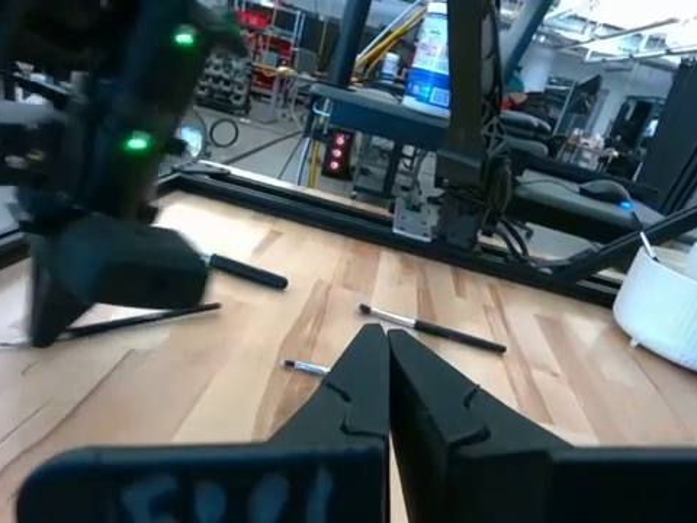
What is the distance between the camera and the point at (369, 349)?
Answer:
91mm.
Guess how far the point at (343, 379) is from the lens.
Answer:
77mm.
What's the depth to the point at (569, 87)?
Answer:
3930mm.
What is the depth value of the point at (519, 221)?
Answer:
895mm.
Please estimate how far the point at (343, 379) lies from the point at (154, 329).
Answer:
276mm.
